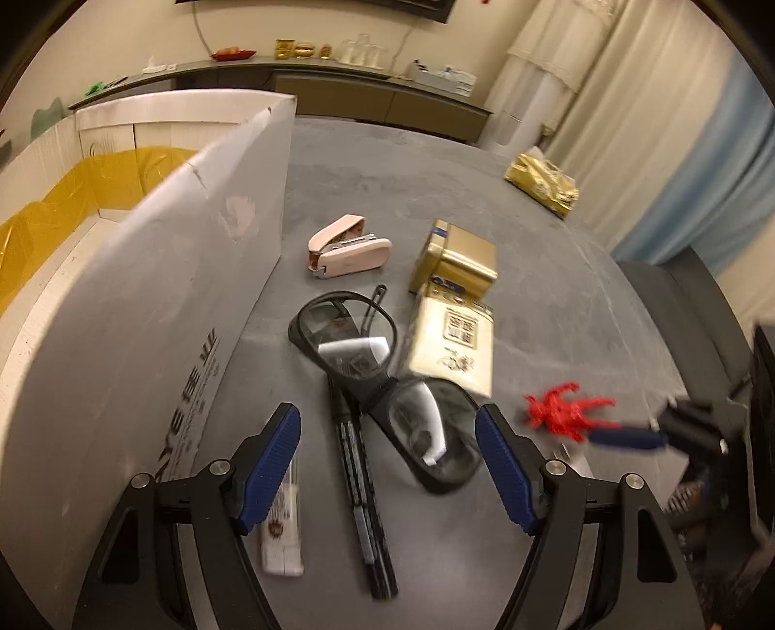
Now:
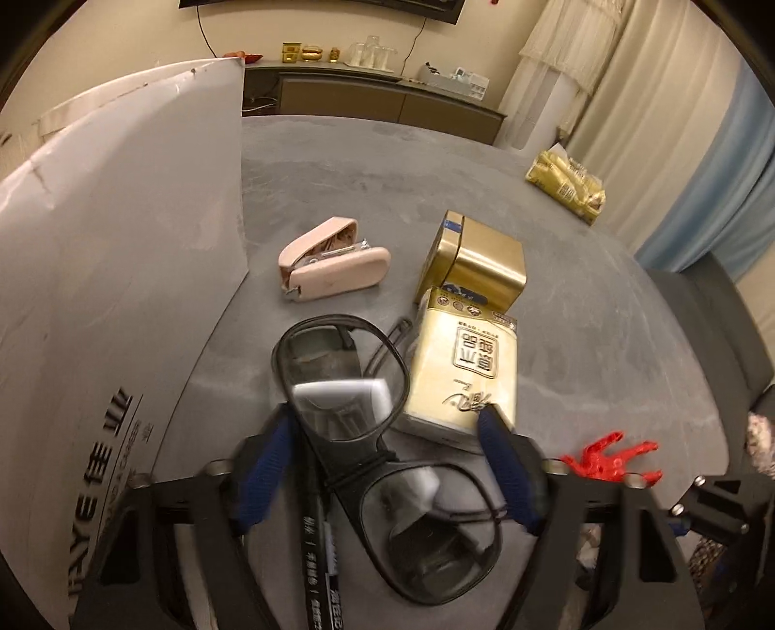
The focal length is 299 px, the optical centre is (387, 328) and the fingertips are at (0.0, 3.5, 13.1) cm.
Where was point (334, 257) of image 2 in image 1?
[350, 245]
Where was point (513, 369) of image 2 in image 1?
[490, 344]
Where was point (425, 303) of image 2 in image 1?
[422, 293]
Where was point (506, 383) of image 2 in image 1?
[485, 353]
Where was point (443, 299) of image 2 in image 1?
[435, 291]
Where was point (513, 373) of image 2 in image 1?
[490, 346]
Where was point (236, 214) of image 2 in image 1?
[279, 214]
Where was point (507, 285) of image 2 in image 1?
[483, 279]
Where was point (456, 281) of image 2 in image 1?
[441, 275]
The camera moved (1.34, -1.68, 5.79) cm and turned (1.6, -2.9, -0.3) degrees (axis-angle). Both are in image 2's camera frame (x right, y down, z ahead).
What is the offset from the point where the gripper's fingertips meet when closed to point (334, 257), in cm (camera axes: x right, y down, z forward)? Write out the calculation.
In image 1: (350, 245)
Lens distortion: small
With the camera's turn undone = (350, 245) rotated by (-1.6, 2.9, 0.3) degrees = (366, 254)
Parallax in x = 366 - 334 = 32 px
Pixels from centre = 366 - 387 = -21 px
Depth = (focal length * move right - pixels from centre * move ahead) / parallax = (299 * 1.34 - (-21) * 5.79) / 32 = (400.66 - (-121.59)) / 32 = 522.25 / 32 = 16.3 cm
Right of the camera ~ -3.0 cm
Down from the camera ~ -4.0 cm
Offset = (right, down, depth) - fingertips = (-3.0, -4.0, 16.3) - (0.0, 3.5, 13.1) = (-3.0, -7.5, 3.2) cm
Between the fingers? no
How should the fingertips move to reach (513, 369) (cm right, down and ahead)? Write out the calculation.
In image 1: (490, 344)
Lens distortion: too large to triangulate
Depth ~ 14.4 cm
Right of the camera ~ 6.5 cm
Down from the camera ~ 2.1 cm
Offset = (right, down, depth) - fingertips = (6.5, 2.1, 14.4) - (0.0, 3.5, 13.1) = (6.5, -1.4, 1.3) cm
Between the fingers? no
